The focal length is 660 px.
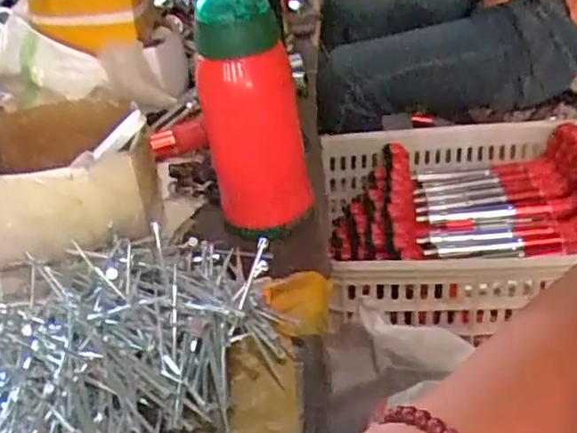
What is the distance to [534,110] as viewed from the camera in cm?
163.9

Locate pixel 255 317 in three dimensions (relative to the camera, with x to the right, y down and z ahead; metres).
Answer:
(-0.023, 0.072, 0.474)

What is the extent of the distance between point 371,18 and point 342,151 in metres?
1.282

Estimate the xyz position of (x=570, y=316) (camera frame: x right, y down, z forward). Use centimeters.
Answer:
(14.0, 5.0, 33.4)

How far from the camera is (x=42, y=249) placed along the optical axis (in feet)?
1.919

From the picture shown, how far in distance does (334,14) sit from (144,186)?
6.224 feet

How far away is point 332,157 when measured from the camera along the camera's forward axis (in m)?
1.372

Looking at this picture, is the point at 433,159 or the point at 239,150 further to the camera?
the point at 433,159

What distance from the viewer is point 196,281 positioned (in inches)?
18.46

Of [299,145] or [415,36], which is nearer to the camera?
[299,145]

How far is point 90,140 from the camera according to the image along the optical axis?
0.687m

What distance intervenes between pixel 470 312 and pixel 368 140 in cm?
46.9

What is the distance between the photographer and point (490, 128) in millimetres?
1283

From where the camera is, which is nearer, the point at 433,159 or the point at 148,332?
the point at 148,332

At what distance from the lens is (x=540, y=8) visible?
4.721ft

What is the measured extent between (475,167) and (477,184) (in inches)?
3.07

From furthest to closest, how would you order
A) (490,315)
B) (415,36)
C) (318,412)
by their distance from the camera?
(415,36), (490,315), (318,412)

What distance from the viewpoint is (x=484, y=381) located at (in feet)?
1.038

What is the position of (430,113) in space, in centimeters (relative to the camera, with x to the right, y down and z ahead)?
(35.4, -25.6, 166.1)

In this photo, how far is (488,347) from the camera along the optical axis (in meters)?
0.329

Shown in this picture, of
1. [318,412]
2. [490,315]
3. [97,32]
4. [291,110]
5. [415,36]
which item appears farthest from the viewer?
[415,36]

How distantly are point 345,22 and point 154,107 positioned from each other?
1735 millimetres

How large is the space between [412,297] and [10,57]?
2.069 feet
